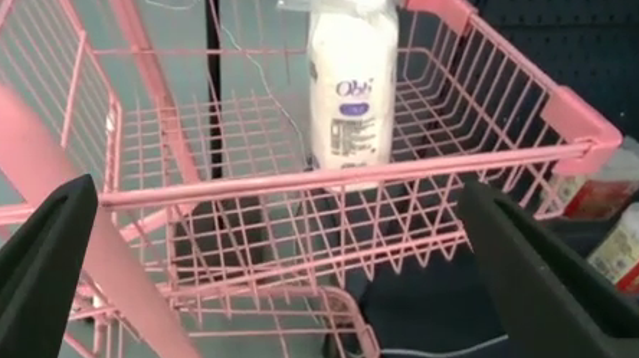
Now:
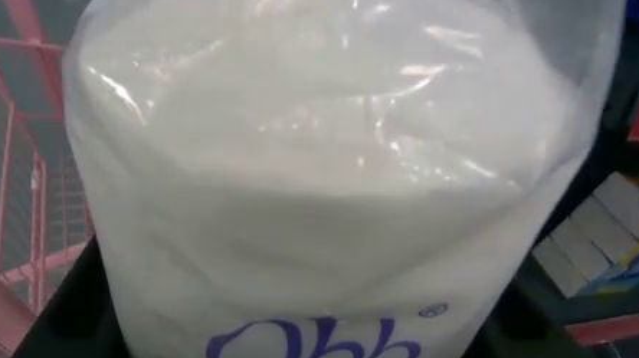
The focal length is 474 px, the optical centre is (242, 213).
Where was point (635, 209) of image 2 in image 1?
out of view
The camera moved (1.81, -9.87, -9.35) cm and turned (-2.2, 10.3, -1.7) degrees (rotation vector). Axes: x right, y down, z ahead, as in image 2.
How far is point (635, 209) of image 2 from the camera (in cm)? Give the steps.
In image 1: out of view, so can't triangulate
Depth by eye ≈ 67.1 cm
